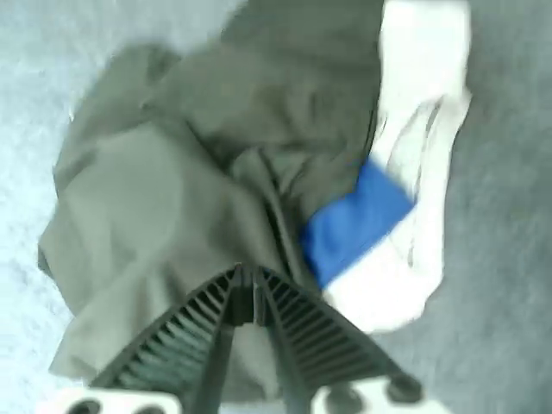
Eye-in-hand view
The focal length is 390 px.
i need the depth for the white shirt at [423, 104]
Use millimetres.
It's roughly 254 mm from the lens.
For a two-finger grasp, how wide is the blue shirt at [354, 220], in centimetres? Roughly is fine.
roughly 4 cm
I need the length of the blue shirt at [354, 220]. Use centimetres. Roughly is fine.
Around 8 cm long.
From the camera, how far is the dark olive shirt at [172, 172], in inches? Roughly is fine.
9 in, roughly.
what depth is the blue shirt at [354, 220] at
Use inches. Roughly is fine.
Around 10 in.
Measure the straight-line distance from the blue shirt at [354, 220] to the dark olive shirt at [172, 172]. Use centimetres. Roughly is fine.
They're about 12 cm apart.
